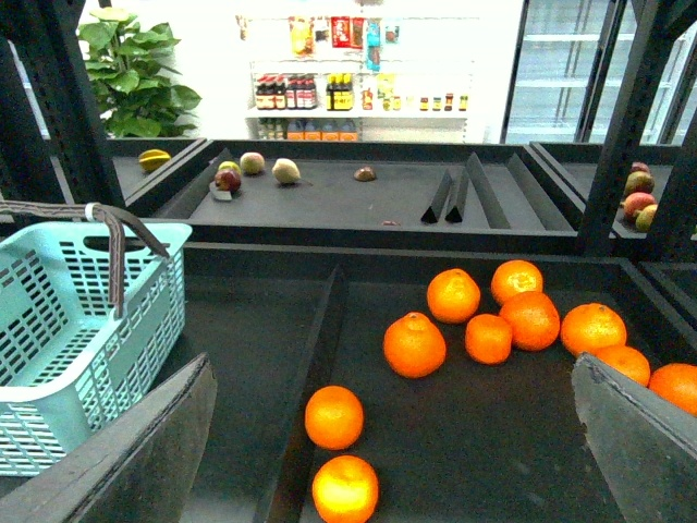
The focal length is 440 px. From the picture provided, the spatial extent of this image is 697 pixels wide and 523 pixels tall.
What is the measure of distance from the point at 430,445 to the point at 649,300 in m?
0.47

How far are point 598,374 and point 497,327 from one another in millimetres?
621

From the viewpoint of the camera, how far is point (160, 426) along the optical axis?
0.08 meters

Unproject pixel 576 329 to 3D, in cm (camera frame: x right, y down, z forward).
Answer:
(35.4, 9.8, 66.9)

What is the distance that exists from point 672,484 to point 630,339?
31.01 inches

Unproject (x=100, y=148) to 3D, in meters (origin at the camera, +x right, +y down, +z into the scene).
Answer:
(-0.506, -0.241, 0.877)

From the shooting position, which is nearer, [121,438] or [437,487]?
[121,438]

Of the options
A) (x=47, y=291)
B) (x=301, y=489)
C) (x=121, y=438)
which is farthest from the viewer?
(x=47, y=291)

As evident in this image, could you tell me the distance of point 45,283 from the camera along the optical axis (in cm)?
72.0

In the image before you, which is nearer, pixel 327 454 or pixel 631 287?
pixel 327 454

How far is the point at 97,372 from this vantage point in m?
0.46

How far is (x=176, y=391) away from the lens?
0.08 meters

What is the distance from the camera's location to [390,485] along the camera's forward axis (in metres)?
0.53

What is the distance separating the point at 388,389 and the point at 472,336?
158 millimetres

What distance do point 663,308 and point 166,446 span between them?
2.757 ft

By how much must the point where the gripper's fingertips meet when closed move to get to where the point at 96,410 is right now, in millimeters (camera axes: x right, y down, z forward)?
(-280, 132, 364)

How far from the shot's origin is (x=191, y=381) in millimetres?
87

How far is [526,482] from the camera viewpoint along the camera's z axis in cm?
52.3

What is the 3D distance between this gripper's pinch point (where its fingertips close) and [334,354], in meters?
0.63

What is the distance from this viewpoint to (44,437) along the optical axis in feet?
1.42

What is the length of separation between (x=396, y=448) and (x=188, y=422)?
536 mm

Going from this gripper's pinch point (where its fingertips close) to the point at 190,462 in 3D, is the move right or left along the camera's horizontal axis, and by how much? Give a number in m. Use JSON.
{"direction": "left", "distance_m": 0.040}

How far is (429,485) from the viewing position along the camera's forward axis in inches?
20.61

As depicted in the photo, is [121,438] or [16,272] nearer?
[121,438]

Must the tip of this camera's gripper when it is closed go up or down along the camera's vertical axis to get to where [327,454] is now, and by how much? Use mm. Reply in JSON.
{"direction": "down", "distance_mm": 219}

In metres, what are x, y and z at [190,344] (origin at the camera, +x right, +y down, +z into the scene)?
(-0.268, 0.132, 0.730)

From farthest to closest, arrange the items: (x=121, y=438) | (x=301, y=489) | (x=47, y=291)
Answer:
(x=47, y=291)
(x=301, y=489)
(x=121, y=438)
